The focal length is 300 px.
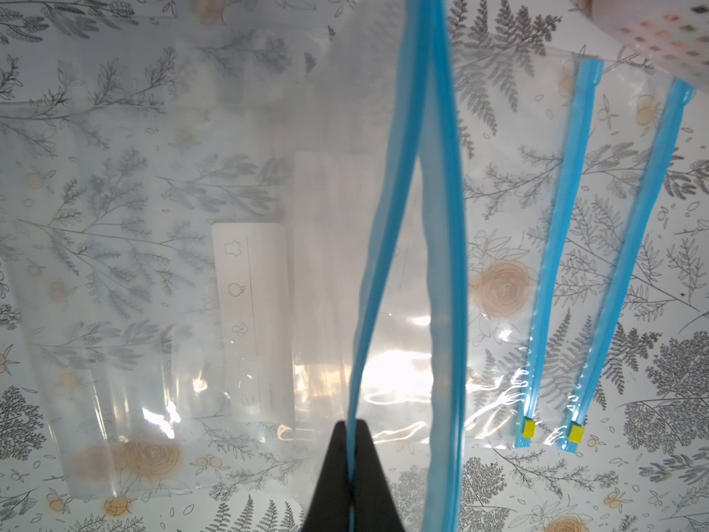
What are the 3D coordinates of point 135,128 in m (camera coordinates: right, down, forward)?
(-0.133, -0.078, 0.177)

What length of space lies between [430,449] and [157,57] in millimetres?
318

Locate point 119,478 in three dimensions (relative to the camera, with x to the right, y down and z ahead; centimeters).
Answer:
(-18.5, 15.6, 23.0)

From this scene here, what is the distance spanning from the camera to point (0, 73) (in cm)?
16.4

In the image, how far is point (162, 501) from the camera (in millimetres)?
238

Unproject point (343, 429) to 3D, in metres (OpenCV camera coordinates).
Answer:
(-0.003, 0.044, 0.087)

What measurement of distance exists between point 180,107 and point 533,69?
219mm

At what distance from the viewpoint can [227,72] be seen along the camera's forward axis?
17.4 centimetres

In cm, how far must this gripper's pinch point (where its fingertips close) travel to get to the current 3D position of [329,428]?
15.7

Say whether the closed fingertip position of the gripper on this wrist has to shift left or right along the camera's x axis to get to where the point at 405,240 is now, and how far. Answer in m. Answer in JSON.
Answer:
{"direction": "right", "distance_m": 0.037}

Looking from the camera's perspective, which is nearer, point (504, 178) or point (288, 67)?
point (288, 67)

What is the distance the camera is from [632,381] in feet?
0.814

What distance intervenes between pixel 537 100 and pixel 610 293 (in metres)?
0.140

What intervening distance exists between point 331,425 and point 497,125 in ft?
0.767

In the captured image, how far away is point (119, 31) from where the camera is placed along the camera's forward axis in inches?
6.50

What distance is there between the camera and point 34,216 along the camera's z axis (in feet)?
0.599

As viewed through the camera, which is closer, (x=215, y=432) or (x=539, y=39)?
(x=539, y=39)

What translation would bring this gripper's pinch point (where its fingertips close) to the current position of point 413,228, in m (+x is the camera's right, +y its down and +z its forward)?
(0.043, -0.074, 0.109)

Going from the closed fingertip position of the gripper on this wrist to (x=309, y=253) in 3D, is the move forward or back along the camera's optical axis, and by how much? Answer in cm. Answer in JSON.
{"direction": "forward", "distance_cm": 10.7}

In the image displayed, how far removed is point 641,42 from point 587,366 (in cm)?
20.7

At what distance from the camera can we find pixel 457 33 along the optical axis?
18.1 centimetres

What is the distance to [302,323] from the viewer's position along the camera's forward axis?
21.4cm

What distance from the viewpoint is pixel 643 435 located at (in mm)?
261

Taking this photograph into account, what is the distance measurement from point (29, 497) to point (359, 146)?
354 mm
